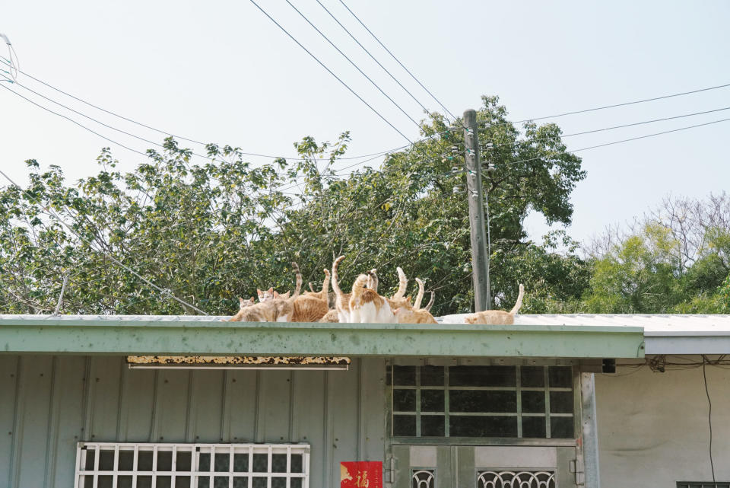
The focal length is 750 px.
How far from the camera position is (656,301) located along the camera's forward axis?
2255 cm

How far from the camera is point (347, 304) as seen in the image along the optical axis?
16.8 ft

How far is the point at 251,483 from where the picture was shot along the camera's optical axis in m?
5.45

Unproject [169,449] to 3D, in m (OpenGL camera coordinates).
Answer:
(-1.42, -1.49, -5.42)

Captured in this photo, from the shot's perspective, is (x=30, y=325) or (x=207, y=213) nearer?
(x=30, y=325)

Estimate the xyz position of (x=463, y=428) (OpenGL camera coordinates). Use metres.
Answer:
(0.73, -1.37, -5.56)

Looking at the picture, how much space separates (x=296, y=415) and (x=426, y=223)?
48.0 ft

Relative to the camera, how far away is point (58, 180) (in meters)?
14.8

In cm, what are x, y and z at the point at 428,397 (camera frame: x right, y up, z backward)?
(48, -115, -561)

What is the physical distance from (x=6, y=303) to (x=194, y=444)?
11.4m

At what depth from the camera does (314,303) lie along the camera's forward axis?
18.5 feet

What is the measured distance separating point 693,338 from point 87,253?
41.0 ft

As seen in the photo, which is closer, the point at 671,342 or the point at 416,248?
the point at 671,342

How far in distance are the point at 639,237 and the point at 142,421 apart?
22.9m

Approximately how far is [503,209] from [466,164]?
6260mm

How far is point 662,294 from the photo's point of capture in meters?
22.7

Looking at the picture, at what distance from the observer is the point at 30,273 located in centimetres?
1471

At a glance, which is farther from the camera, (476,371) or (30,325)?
(476,371)

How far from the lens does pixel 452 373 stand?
5.66 metres

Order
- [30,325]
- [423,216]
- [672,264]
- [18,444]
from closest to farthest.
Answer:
[30,325] < [18,444] < [423,216] < [672,264]

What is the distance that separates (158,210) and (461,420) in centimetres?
1056

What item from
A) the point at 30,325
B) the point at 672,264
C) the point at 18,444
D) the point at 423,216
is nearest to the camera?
the point at 30,325

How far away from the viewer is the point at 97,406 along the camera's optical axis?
5473mm
